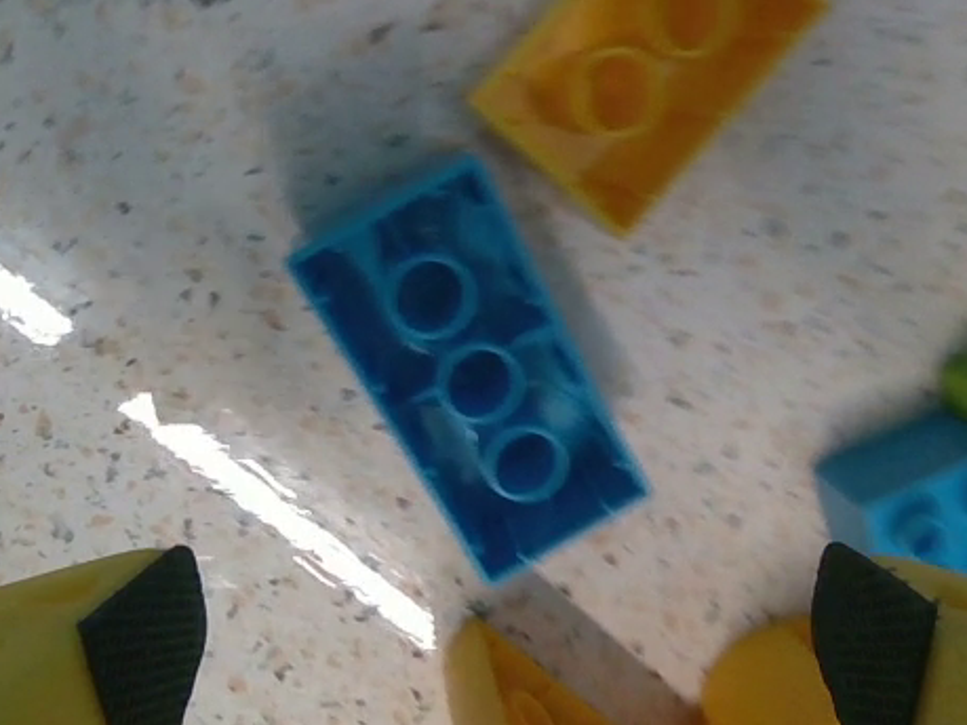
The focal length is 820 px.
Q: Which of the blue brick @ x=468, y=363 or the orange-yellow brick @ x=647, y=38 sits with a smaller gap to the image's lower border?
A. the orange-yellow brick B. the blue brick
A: B. the blue brick
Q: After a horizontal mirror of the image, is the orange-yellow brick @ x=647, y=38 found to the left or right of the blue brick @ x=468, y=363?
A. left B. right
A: A. left
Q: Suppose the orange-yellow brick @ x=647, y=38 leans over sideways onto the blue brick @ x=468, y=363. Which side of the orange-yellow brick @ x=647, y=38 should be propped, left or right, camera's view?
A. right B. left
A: B. left
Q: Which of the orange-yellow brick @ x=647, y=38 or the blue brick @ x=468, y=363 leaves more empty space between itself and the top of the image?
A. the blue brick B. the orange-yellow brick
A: A. the blue brick
